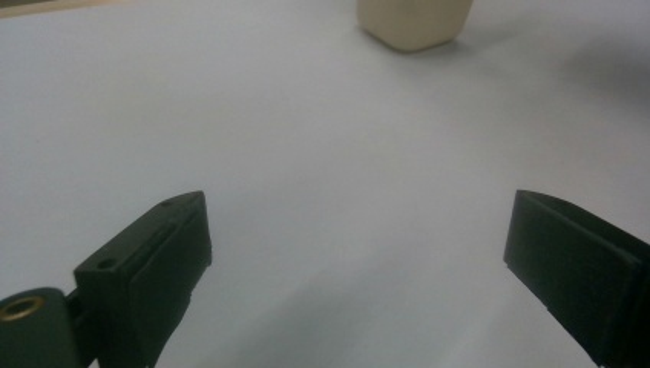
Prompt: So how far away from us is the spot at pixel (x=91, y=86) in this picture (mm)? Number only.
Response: 239

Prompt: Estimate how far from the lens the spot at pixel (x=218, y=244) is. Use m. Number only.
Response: 0.158

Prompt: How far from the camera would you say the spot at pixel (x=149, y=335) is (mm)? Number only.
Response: 64

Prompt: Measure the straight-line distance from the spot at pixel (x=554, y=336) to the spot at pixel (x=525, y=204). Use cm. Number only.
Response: 8.6

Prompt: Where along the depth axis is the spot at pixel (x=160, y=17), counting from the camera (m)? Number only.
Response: 0.318

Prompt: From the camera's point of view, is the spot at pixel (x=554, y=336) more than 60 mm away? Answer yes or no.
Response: Yes

